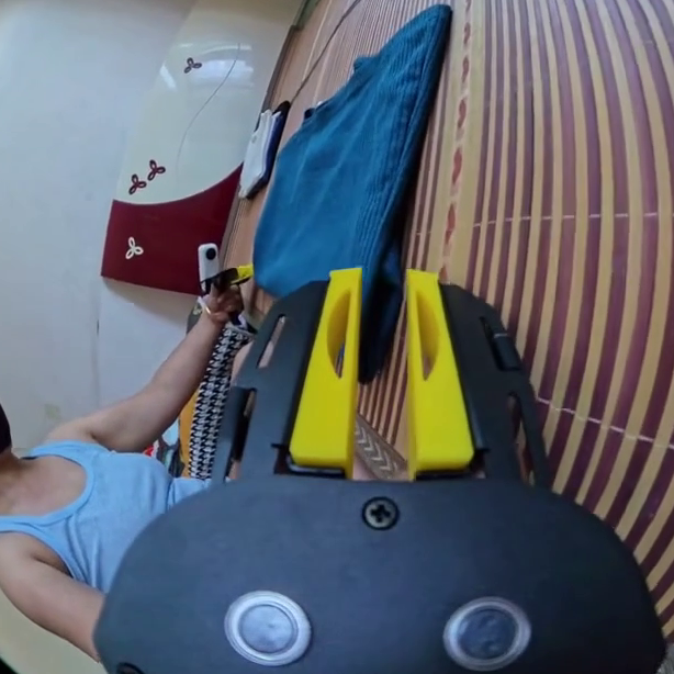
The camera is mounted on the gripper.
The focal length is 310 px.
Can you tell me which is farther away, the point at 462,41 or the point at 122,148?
the point at 122,148

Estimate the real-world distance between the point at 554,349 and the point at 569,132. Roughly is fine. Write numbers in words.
twelve centimetres

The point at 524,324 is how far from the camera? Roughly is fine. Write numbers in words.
fifteen centimetres

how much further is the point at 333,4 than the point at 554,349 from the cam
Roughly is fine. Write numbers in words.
sixty-five centimetres

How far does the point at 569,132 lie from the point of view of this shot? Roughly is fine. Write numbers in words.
eleven centimetres

